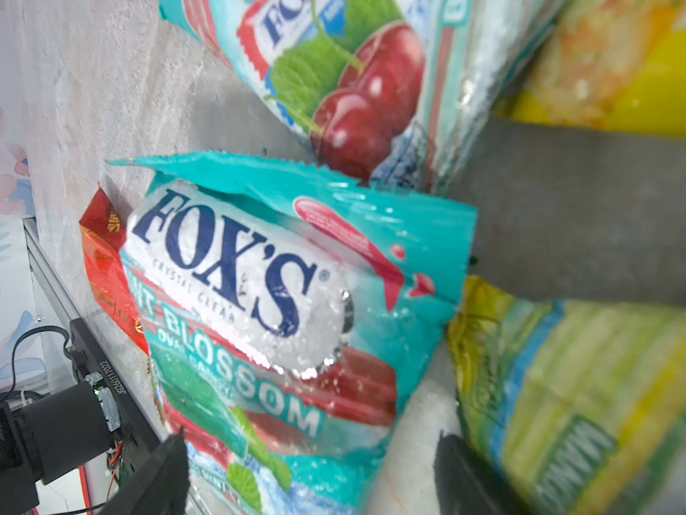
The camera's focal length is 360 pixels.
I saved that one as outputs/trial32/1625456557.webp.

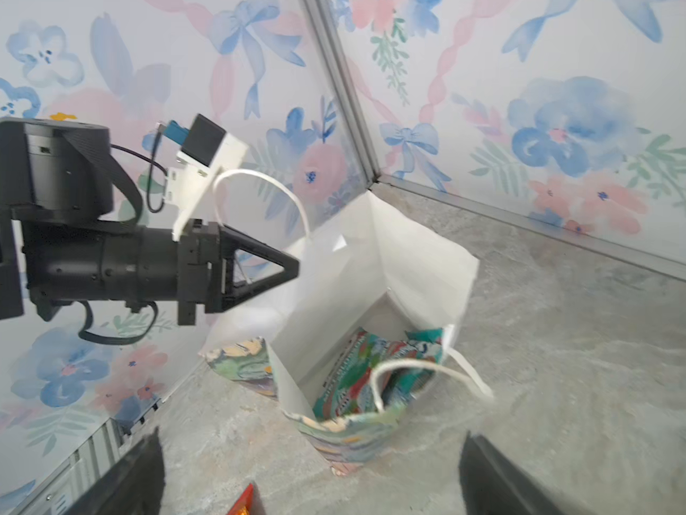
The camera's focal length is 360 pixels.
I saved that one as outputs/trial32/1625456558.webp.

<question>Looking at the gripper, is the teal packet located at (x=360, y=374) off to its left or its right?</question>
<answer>right</answer>
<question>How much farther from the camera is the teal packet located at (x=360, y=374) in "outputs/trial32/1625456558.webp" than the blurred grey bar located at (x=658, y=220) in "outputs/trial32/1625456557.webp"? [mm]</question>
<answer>384 millimeters</answer>
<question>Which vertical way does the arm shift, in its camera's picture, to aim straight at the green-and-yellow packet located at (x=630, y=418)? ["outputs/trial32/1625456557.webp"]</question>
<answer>up</answer>
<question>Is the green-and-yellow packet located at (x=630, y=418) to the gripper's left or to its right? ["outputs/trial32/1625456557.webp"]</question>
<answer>right</answer>
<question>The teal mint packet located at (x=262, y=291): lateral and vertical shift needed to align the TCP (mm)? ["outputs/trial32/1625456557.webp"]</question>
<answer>12 millimeters to the left, 38 millimeters up</answer>
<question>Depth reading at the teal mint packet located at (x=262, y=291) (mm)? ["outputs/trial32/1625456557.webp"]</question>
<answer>91 millimeters</answer>
